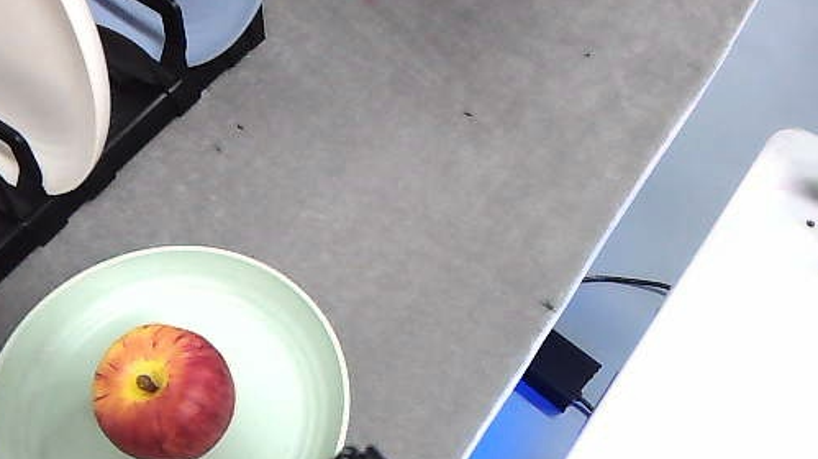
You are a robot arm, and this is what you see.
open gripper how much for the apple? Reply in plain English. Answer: My estimate is 0.072 meters.
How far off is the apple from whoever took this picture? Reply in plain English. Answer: Maybe 0.368 meters.
